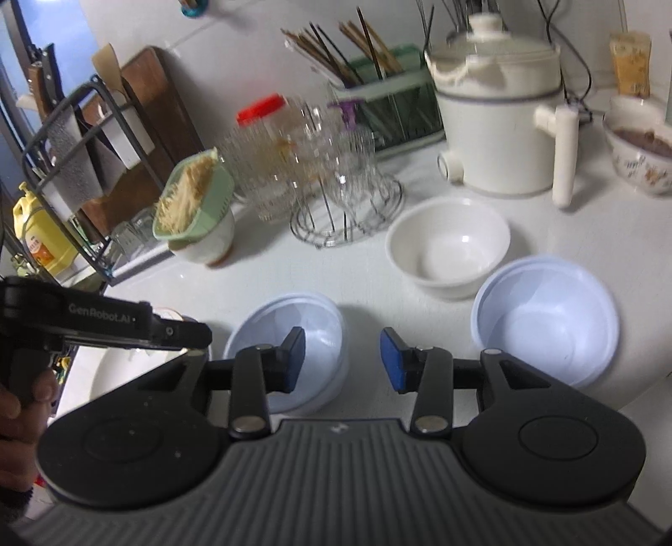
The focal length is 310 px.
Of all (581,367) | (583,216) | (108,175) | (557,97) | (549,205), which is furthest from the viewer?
(108,175)

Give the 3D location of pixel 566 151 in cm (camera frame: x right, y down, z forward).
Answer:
(22.7, -10.6, 23.8)

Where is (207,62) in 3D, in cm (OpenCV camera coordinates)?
(-25.2, -36.9, 46.7)

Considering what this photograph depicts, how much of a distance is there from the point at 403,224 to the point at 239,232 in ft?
1.018

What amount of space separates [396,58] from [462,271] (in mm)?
351

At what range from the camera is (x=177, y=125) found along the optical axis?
0.485 m

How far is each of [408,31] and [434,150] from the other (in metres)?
0.242

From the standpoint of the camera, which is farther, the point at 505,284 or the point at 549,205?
the point at 549,205

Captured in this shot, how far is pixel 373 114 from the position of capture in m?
0.470

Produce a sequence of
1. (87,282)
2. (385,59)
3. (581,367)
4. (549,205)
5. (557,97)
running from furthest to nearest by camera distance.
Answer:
(87,282) → (385,59) → (549,205) → (557,97) → (581,367)

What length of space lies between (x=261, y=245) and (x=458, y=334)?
0.312m

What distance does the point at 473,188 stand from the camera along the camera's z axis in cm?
38.0

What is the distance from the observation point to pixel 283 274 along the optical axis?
0.393 metres

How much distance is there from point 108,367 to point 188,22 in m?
0.596

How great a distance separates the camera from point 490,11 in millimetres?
343

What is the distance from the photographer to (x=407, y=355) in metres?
0.094

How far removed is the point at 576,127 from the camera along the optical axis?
0.216m

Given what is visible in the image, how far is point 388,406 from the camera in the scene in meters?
0.227

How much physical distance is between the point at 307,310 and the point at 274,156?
25.9 cm

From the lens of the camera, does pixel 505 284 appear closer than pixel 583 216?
Yes

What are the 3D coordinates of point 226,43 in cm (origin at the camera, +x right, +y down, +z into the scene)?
(-21.1, -39.5, 44.9)

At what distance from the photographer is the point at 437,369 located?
0.079m
